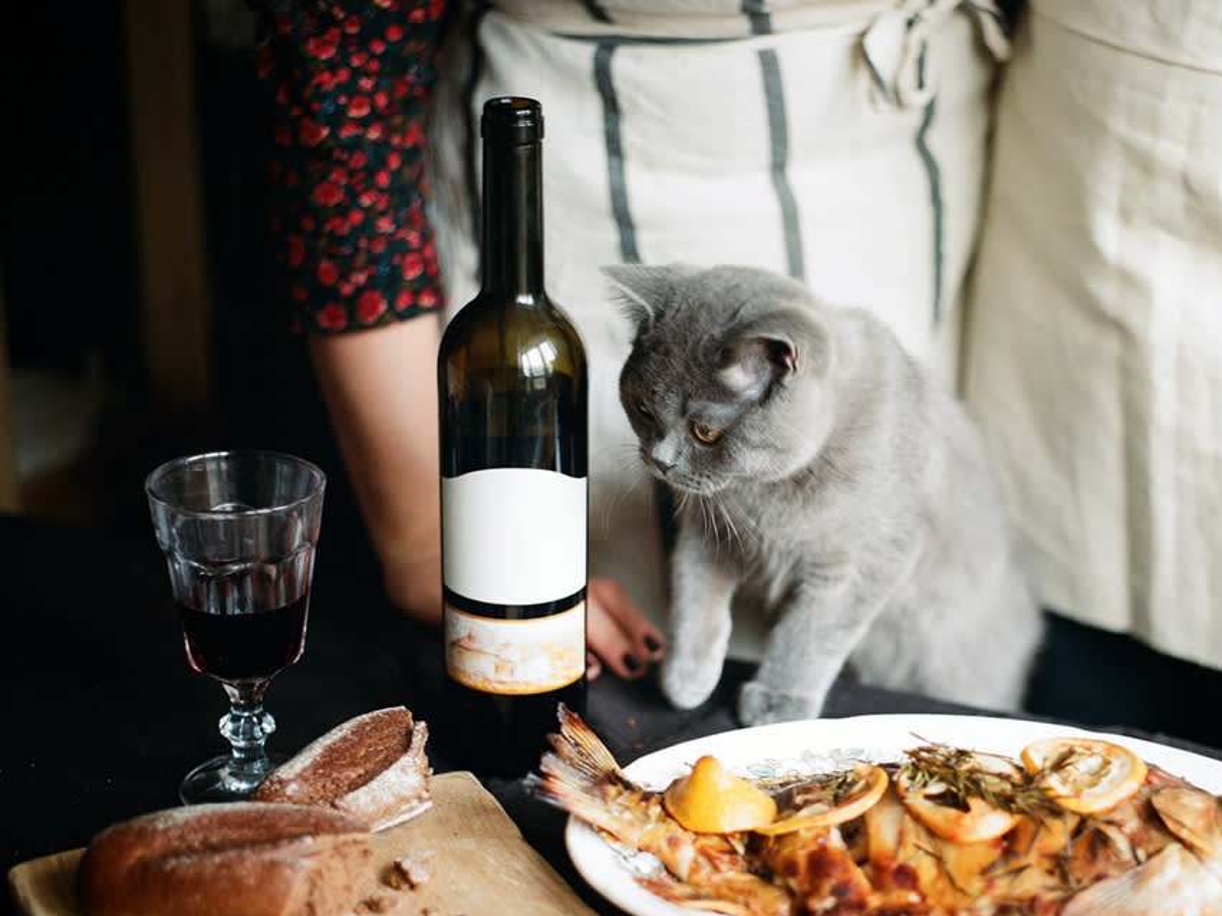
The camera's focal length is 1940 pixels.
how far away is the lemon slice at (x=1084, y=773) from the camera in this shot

85.2cm

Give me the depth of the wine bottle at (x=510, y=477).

88.1cm

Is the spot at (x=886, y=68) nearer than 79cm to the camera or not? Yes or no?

No

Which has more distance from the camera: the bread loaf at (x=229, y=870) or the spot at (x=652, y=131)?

The spot at (x=652, y=131)

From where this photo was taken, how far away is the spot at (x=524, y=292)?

90.2cm

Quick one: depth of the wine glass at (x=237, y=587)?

90.5cm

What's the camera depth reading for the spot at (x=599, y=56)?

112.6cm

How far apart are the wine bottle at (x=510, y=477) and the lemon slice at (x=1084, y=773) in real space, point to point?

28.8cm

